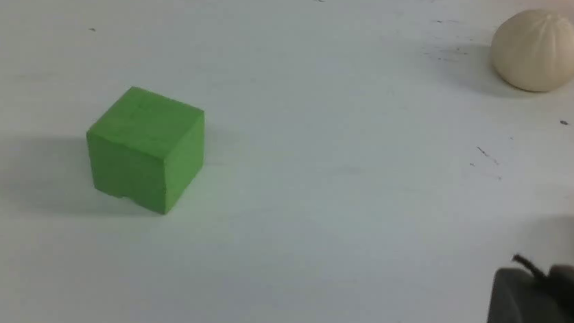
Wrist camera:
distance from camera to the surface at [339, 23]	38 cm
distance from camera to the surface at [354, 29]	38 cm
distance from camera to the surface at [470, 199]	28 cm
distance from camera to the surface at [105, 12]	36 cm
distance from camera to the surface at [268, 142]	29 cm
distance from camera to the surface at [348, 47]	36 cm
